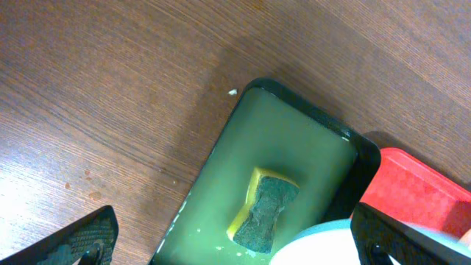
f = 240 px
**Starting from the middle of the photo, should the arm slide left or right to avoid the red tray at (411, 192)?**
Left

**From the camera's point of view, which way should the gripper move to reach the sponge, right or left?**
Right

